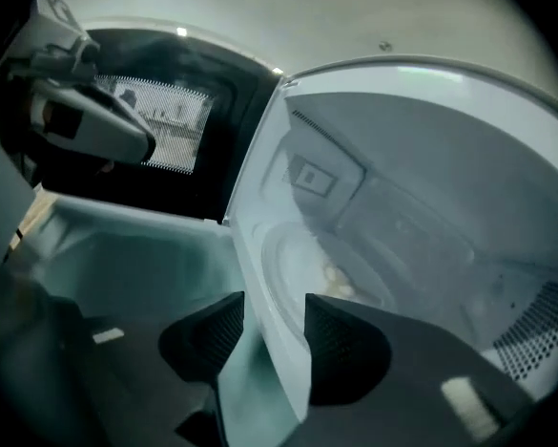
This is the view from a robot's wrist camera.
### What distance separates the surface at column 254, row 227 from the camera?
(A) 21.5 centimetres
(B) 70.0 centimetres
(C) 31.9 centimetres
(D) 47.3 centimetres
A

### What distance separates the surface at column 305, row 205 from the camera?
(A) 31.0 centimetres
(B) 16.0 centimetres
A

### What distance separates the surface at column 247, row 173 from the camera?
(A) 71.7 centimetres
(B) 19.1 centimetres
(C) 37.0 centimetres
B

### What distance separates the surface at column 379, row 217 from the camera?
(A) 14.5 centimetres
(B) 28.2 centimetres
B

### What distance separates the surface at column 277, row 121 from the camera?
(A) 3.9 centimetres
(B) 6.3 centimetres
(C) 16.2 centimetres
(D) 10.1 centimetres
C

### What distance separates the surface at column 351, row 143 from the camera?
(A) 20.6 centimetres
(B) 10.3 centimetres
A

